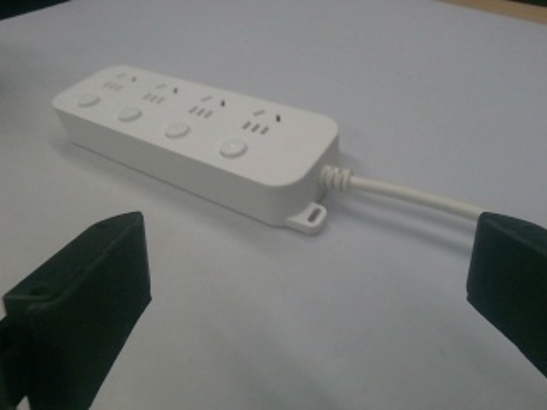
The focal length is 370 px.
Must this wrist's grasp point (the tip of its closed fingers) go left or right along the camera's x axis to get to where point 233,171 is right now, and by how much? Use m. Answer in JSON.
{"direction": "left", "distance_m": 0.028}

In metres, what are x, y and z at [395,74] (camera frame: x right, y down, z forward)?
(0.103, -0.111, 0.316)

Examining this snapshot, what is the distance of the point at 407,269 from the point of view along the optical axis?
18.4 centimetres

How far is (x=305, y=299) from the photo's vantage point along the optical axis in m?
0.176

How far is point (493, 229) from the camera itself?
85 mm

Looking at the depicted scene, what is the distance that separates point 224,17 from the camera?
0.438 m

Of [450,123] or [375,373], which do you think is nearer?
[375,373]

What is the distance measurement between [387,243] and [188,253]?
10.5cm

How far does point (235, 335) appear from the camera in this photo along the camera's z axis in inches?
6.55

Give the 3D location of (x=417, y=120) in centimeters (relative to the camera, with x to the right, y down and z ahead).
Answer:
(10.4, -6.1, 26.9)

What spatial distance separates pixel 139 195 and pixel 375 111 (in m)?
0.180

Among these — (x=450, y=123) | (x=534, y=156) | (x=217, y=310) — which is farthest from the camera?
(x=450, y=123)

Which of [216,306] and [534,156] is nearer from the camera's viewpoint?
[216,306]

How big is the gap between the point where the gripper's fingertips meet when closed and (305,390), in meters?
0.077

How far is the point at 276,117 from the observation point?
227 mm

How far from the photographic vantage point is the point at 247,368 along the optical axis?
0.511 ft

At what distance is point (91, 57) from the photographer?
0.388 meters

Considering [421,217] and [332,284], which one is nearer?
[332,284]

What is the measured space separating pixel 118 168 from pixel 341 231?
15.8 cm

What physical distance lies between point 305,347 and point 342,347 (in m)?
0.016

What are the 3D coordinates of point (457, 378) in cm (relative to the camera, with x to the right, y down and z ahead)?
(7.3, 6.9, 14.8)

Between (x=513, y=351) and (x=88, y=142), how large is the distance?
0.276m

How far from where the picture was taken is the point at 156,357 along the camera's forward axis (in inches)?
6.34

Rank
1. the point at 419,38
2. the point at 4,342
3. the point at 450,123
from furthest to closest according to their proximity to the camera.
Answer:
the point at 419,38 > the point at 450,123 > the point at 4,342

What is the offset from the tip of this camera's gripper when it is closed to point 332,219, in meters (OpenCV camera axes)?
(0.026, 0.002, 0.097)

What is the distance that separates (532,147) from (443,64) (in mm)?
120

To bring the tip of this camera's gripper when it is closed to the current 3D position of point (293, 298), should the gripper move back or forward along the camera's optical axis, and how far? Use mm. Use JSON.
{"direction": "forward", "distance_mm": 65}
